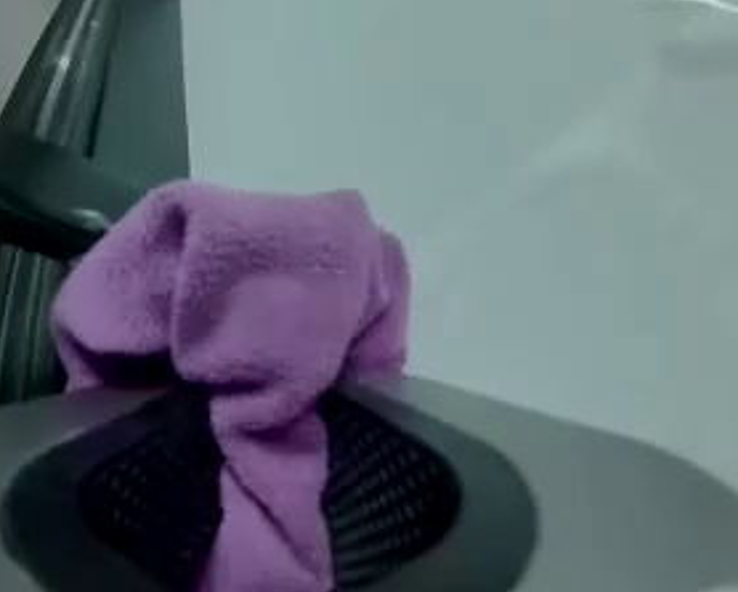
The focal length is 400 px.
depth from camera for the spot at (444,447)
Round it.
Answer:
0.07 m
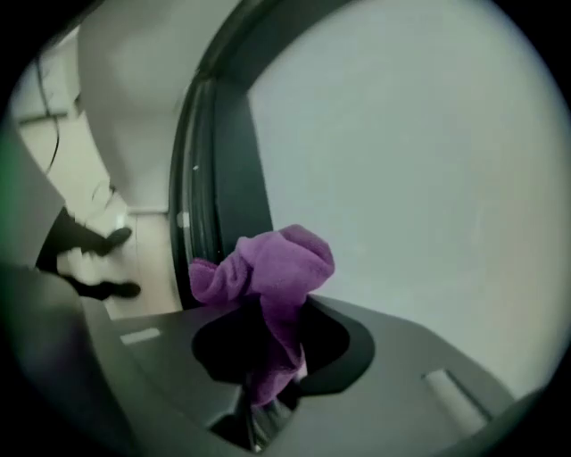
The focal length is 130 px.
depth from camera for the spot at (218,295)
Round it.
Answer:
0.09 m
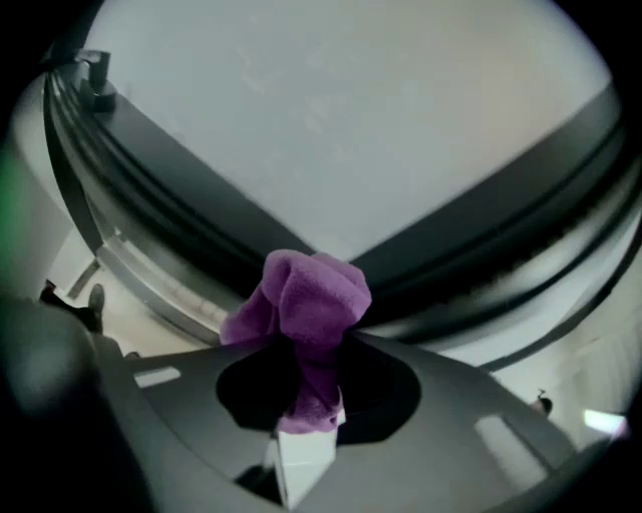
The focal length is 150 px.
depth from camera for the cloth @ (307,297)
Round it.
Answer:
0.09 m
